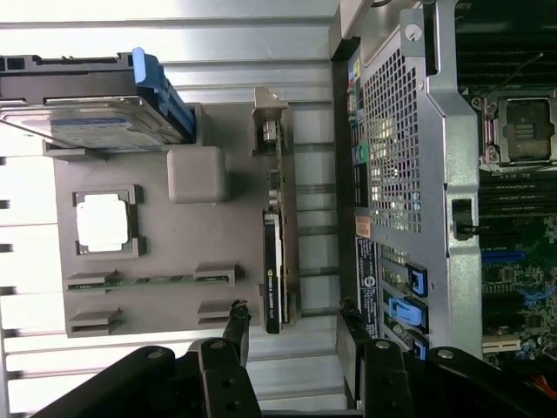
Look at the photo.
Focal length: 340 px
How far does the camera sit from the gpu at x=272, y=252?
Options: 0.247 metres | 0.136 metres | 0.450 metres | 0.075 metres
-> 0.247 metres
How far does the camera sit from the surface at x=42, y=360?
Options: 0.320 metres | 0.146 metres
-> 0.320 metres
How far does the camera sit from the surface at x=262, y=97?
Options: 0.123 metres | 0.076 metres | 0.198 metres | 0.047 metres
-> 0.198 metres
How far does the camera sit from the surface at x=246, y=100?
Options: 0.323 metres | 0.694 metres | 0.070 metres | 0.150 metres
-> 0.323 metres
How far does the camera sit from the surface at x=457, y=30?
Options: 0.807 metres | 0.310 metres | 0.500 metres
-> 0.310 metres
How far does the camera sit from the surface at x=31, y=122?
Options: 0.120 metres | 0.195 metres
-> 0.195 metres
